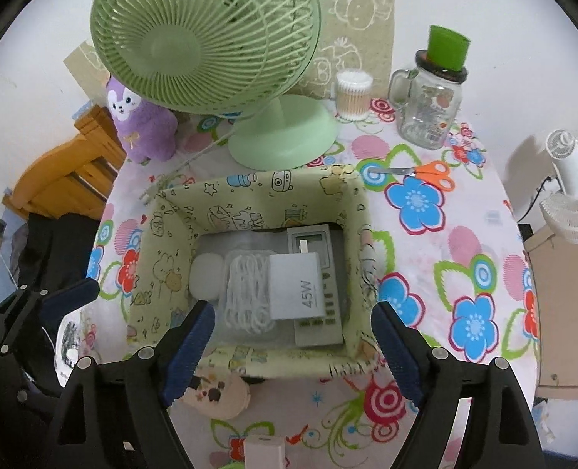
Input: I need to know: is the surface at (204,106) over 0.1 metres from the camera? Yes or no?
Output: Yes.
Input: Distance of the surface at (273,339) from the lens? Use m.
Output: Approximately 0.212 metres.
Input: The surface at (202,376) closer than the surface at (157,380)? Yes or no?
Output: No.
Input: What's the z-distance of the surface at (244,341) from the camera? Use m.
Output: Approximately 0.218 metres.
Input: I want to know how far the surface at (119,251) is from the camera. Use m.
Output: Approximately 0.311 metres.
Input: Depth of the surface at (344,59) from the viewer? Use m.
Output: Approximately 0.307 metres.
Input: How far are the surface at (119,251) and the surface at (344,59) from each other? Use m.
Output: Approximately 0.480 metres.
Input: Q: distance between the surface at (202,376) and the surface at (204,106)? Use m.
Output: Approximately 0.278 metres.
